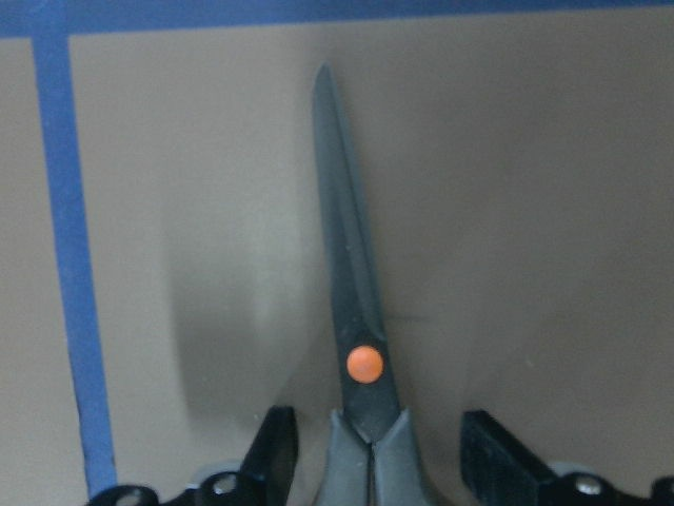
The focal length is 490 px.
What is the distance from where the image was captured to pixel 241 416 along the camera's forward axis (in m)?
0.148

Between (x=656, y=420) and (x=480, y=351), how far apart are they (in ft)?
0.185

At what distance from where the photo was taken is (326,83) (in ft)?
0.426

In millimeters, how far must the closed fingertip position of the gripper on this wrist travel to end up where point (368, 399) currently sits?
27

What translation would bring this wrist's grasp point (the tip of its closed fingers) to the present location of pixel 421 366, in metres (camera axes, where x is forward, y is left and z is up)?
(-0.017, -0.012, 0.025)

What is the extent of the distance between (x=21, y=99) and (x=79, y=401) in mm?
90

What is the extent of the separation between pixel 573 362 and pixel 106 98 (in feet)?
0.498

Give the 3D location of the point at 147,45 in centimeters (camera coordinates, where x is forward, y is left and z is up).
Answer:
(13.2, 5.2, 5.6)

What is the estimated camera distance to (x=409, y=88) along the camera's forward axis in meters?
0.131

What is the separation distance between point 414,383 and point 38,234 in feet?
0.388

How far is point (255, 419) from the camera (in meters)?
0.148

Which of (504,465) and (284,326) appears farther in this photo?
(284,326)

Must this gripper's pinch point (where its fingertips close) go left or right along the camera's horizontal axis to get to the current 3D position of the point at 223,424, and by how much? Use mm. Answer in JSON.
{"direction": "left", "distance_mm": 48}

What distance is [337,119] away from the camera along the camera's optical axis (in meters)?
0.131

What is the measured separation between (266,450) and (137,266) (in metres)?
0.064

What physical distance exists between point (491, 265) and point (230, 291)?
0.247ft

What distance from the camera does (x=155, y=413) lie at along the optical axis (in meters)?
0.149

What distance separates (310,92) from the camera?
0.132 m

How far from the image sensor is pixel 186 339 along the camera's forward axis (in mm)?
145

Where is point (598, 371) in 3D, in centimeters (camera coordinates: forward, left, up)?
(14.1, -7.5, -3.5)

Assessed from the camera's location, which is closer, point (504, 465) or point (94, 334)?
point (504, 465)

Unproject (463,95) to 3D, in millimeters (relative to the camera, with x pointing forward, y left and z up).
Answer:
(130, -33, 42)

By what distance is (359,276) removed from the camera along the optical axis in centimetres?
13.7
